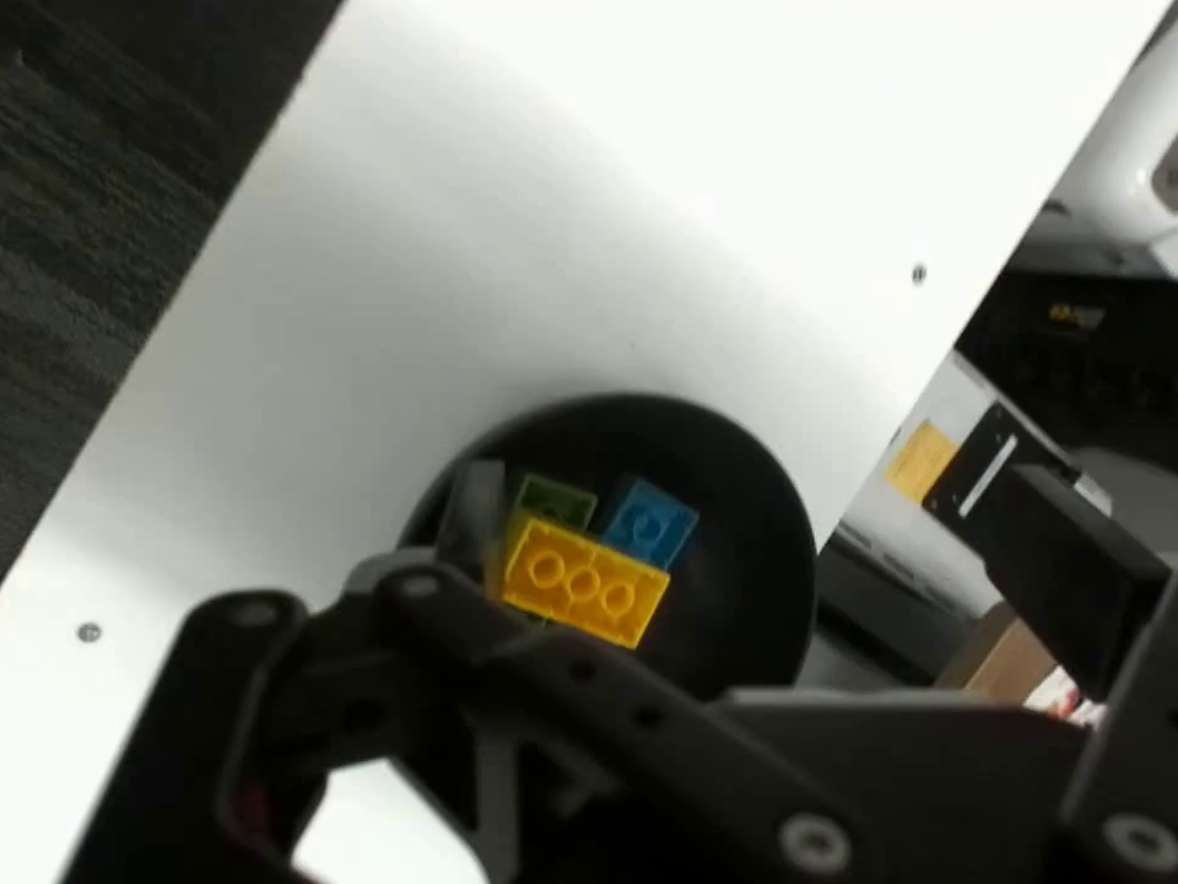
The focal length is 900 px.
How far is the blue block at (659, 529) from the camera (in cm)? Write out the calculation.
True span ~ 3.7 cm
Edge pixels: (610, 504), (687, 543)
Apparent span = sqrt((687 - 610)**2 + (543 - 504)**2) = 86 px
Depth = focal length * true span / apparent span = 900 * 3.7 / 86 = 38.7 cm
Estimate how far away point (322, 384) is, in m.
0.338
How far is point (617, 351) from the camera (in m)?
0.371
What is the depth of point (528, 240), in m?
0.348
